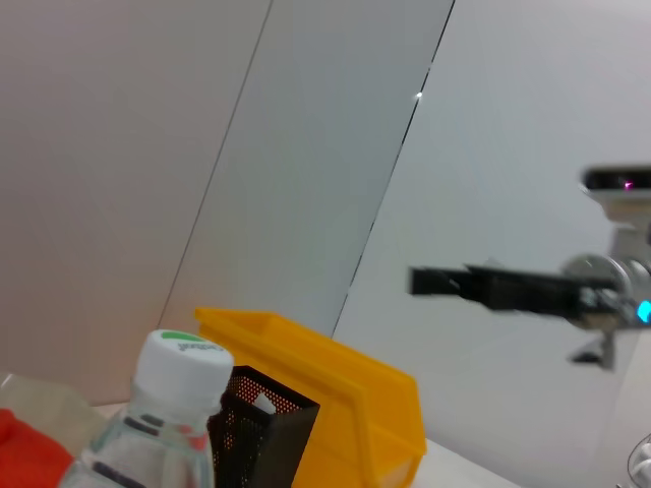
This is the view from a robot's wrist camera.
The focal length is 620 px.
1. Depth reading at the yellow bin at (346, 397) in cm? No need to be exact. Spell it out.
fifty-one centimetres
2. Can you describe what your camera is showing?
A clear bottle with a white cap stands near a black mesh container and a yellow bin, with a red item at the left, blurry robotic hardware at the right and pale panels behind.
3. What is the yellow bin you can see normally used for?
It is normally used for storing or carrying things.
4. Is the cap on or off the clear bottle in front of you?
It's on.
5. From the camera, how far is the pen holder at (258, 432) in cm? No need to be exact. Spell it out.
forty centimetres
